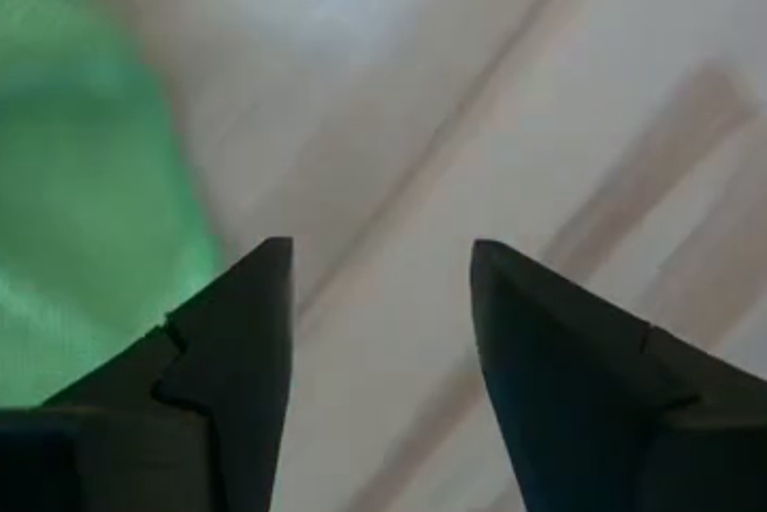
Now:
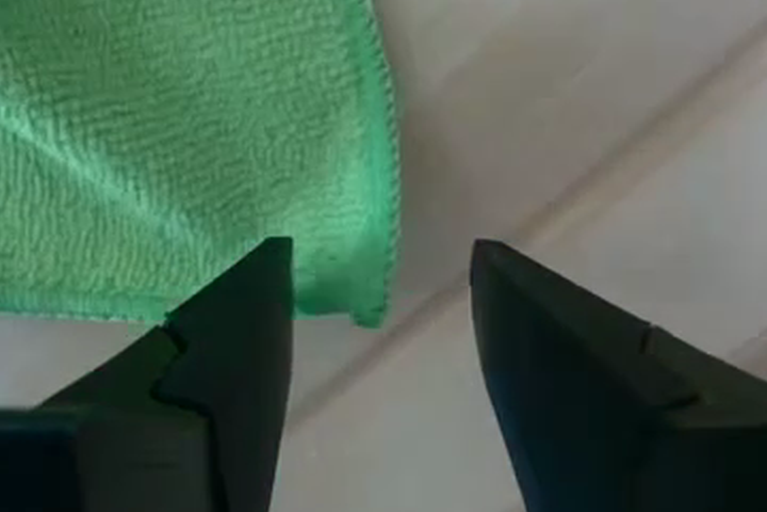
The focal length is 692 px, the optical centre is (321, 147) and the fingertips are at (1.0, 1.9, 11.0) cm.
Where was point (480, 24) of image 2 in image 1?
[259, 180]
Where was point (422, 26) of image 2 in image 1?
[225, 186]
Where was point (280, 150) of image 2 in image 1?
[143, 276]
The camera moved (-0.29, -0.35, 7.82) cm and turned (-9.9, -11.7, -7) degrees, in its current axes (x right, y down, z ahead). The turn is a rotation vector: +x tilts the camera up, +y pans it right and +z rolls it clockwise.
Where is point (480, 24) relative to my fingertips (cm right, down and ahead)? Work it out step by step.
Match in image 1: (259, 180)
Lens distortion: small
Corrected for the turn = (259, 180) rotated by (9.9, 11.7, 7) degrees = (405, 61)
Parallax in x = 405 - 480 = -75 px
Pixels from centre = 405 - 321 = 84 px
Depth = (focal length × move right - pixels from centre × move ahead) / parallax = (692 × (-0.29) - 84 × 7.82) / (-75) = (-200.68 - 656.88) / (-75) = -857.56 / (-75) = 11.4 cm
Right of the camera = (x - centre x) × depth / focal length = (480 - 321) × 11.4 / 692 = 2.6 cm
Down from the camera = (y - centre y) × depth / focal length = (24 - 147) × 11.4 / 692 = -2.0 cm
From the fingertips = (right, down, depth) - fingertips = (2.6, -2.0, 11.4) - (1.0, 1.9, 11.0) = (1.6, -3.9, 0.4) cm
If I closed now, would that point be between the fingertips? no
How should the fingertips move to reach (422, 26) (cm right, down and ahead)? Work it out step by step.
Match in image 1: (225, 186)
Lens distortion: small
Corrected for the turn = (225, 186) rotated by (9.9, 11.7, 7) degrees = (370, 63)
Parallax in x = 370 - 422 = -52 px
Pixels from centre = 370 - 321 = 49 px
Depth = (focal length × move right - pixels from centre × move ahead) / parallax = (692 × (-0.29) - 49 × 7.82) / (-52) = (-200.68 - 383.18) / (-52) = -583.86 / (-52) = 11.2 cm
Right of the camera = (x - centre x) × depth / focal length = (422 - 321) × 11.2 / 692 = 1.6 cm
Down from the camera = (y - centre y) × depth / focal length = (26 - 147) × 11.2 / 692 = -2.0 cm
From the fingertips = (right, down, depth) - fingertips = (1.6, -2.0, 11.2) - (1.0, 1.9, 11.0) = (0.6, -3.9, 0.2) cm
If I closed now, would that point be between the fingertips? no
